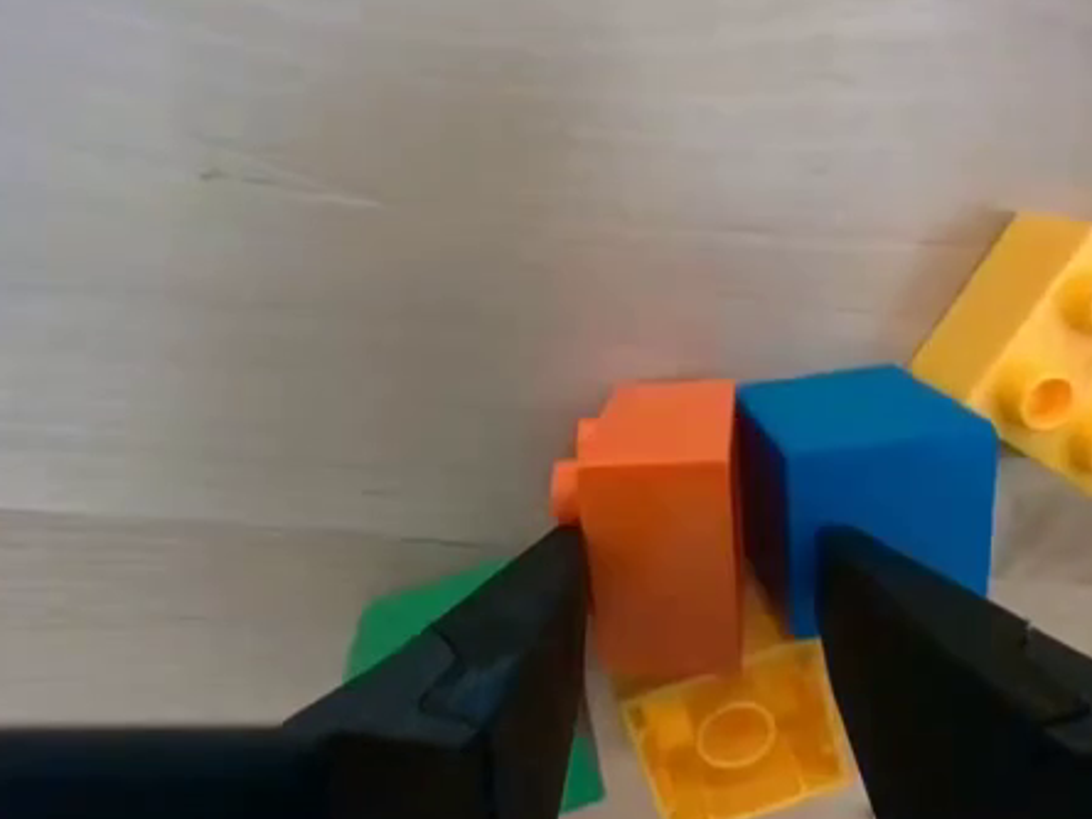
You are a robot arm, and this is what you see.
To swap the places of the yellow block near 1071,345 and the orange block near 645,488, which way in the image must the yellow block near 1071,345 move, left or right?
Left
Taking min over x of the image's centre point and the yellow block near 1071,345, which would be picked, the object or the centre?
The centre
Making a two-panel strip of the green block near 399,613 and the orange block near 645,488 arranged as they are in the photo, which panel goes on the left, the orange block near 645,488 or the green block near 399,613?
The green block
